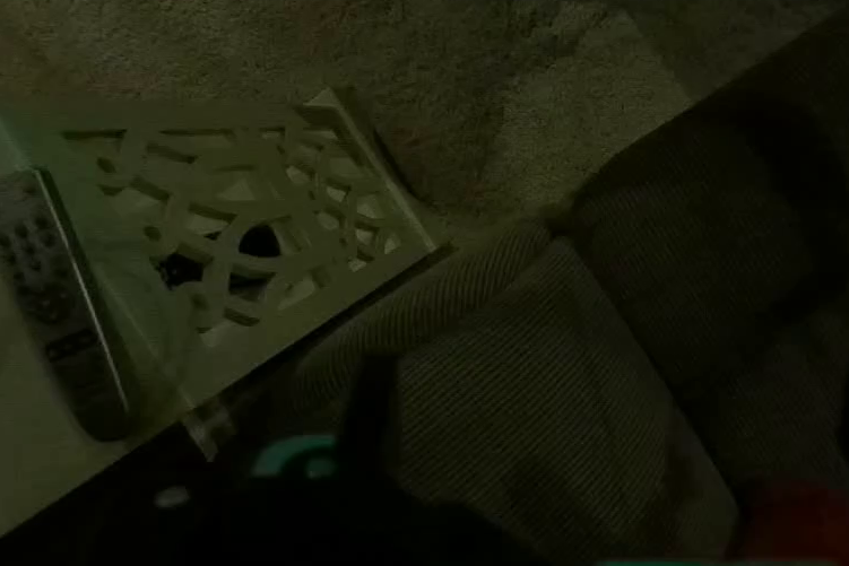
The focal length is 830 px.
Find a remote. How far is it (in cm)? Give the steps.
Position in the image: (26, 223)
Edges: (6, 176), (114, 439)
Apparent size = √((114 - 6)² + (439 - 176)²) = 284 px
True size ≈ 16.4 cm
Distance = focal length · true size / apparent size = 830 · 16.4 / 284 = 47.9 cm
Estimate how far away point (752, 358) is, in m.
0.762
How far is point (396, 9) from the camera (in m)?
1.156
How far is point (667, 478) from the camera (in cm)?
65.7
